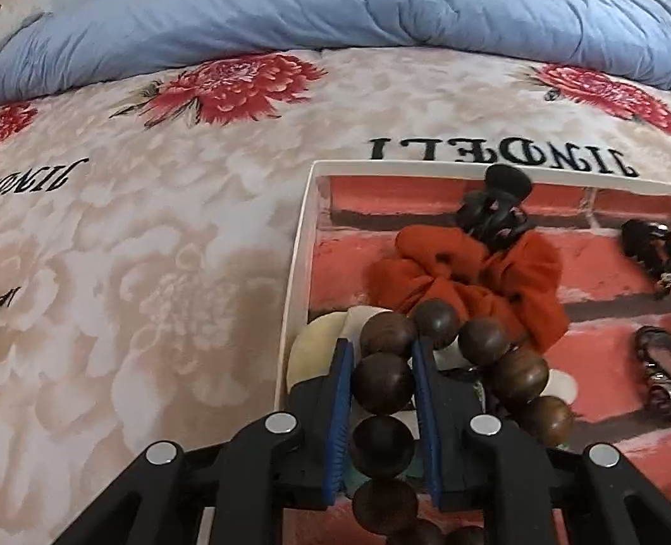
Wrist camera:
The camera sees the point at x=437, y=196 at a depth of 0.256 metres.
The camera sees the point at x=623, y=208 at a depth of 0.251 metres.
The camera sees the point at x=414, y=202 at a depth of 0.258 metres.
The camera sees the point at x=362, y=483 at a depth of 0.113 metres.
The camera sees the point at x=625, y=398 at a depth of 0.153 metres.
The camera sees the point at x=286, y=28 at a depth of 0.537 metres.
